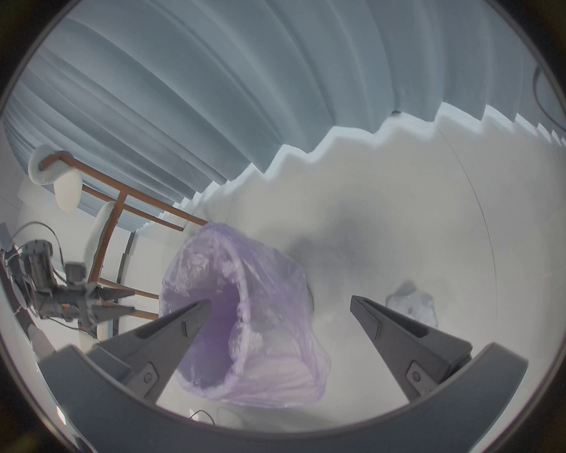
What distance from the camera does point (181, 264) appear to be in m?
0.230

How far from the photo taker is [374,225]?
0.301m

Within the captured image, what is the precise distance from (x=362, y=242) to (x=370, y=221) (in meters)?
0.051

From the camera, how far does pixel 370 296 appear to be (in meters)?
0.258

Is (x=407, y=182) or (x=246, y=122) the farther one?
(x=246, y=122)

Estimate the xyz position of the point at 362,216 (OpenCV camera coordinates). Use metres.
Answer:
(0.184, -0.024, 0.323)

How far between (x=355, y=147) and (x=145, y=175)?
1088mm

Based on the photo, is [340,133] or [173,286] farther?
[340,133]

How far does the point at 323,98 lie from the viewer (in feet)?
1.161

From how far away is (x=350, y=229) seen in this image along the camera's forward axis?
0.331 metres

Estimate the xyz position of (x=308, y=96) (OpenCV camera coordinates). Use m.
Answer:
(0.069, -0.342, 0.321)

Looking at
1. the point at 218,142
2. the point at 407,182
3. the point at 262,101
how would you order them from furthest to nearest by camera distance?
the point at 218,142 > the point at 262,101 > the point at 407,182

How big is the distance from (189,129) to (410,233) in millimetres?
702

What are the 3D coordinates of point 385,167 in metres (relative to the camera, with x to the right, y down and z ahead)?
(0.259, -0.151, 0.323)

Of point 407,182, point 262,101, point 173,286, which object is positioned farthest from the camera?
point 262,101

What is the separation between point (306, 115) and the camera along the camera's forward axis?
364 mm

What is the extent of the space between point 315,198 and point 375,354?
0.387 metres

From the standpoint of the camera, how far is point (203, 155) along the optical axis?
53.1cm

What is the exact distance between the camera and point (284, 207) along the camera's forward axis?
46.3 centimetres

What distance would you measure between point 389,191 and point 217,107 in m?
0.490

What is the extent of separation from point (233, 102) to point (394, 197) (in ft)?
1.596

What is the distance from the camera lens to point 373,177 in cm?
33.3

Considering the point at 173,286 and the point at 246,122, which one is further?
the point at 246,122
